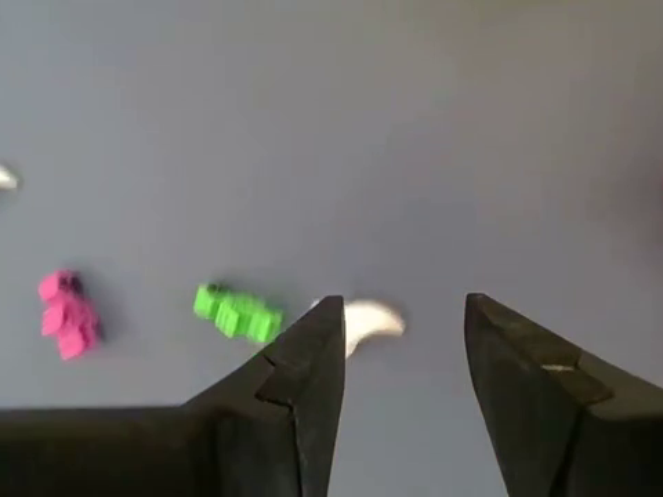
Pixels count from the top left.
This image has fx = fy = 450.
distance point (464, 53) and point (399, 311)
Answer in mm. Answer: roughly 95 millimetres
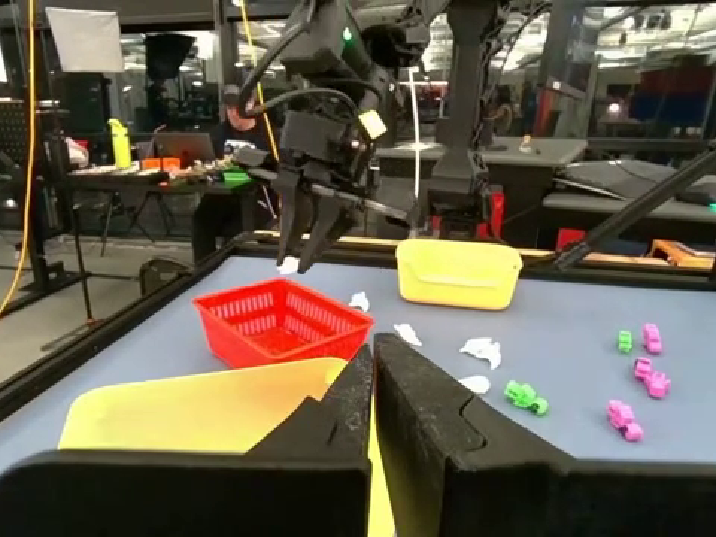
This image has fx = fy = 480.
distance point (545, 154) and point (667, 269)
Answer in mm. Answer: roughly 447 millimetres
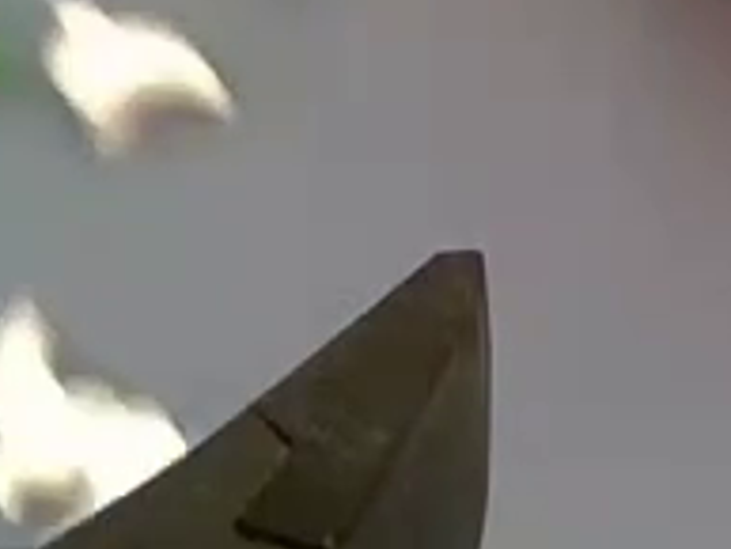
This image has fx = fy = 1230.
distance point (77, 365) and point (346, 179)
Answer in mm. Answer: roughly 61 millimetres
